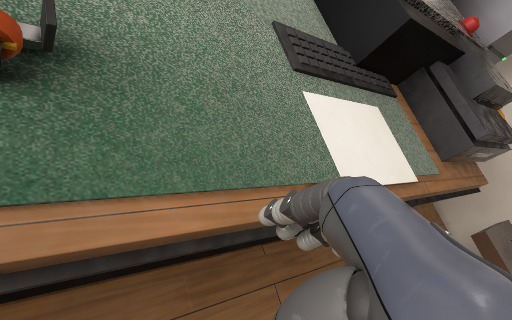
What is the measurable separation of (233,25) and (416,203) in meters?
0.773

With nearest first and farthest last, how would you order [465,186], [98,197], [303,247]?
[303,247] < [98,197] < [465,186]

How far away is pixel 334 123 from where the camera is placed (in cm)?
83.5

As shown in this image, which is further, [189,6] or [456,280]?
[189,6]

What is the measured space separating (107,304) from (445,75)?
1447 mm

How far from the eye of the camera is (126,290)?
1047mm

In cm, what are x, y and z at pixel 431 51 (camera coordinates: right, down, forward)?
(64.8, -40.0, 116.0)

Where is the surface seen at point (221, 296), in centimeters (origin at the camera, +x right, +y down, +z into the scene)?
(-13.5, 53.3, 122.8)

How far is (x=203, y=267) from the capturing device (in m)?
1.243

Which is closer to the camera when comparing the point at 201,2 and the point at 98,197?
the point at 98,197

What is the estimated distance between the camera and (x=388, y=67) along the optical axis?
3.826 feet

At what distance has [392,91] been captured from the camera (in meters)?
1.205

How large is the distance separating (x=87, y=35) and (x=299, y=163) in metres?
0.450

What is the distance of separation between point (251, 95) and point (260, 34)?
9.97 inches

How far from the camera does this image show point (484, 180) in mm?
1394

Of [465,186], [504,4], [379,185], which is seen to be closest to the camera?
[379,185]

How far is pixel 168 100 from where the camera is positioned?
1.774 feet

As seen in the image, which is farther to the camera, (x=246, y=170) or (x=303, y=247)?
(x=246, y=170)

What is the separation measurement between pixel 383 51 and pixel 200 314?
1.129 m

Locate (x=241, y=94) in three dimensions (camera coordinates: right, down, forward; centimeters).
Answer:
(-3.1, -13.9, 66.8)

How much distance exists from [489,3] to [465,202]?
1532 mm

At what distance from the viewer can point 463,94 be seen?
1.189 m

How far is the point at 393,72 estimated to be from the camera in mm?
1212
